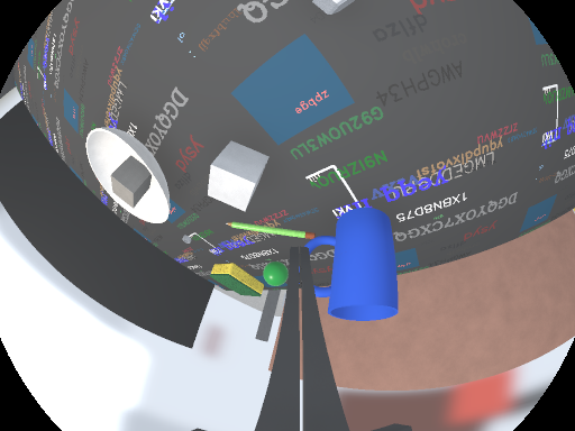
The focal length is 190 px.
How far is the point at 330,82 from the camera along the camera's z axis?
11.1 centimetres

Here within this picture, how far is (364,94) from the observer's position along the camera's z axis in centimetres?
11.2

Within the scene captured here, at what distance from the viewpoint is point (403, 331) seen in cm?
42.9

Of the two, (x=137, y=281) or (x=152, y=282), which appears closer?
(x=137, y=281)

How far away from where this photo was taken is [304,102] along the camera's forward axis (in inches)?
5.01

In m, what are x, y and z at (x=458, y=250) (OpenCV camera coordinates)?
(0.258, 0.053, 0.209)

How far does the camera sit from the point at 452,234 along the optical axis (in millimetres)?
189

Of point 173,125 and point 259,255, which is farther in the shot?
point 259,255

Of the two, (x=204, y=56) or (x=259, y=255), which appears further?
(x=259, y=255)

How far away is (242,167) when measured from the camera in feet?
0.497

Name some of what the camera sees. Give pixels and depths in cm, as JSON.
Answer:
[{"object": "bowl", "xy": [112, 156], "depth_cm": 19.7}, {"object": "cube", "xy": [236, 175], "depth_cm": 14.5}, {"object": "sponge", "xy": [238, 278], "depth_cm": 38.0}, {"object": "pen", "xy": [272, 230], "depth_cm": 24.9}, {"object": "ball", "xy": [275, 273], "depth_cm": 29.9}, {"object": "block", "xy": [130, 181], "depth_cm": 18.7}]

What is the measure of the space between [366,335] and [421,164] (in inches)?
22.44

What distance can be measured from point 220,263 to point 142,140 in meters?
0.299

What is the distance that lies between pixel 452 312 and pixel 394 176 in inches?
20.61

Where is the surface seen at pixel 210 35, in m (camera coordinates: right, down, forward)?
(-0.057, -0.133, 0.092)

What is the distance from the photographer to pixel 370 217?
0.604 feet

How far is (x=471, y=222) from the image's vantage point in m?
0.166

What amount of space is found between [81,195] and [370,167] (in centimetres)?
74.4
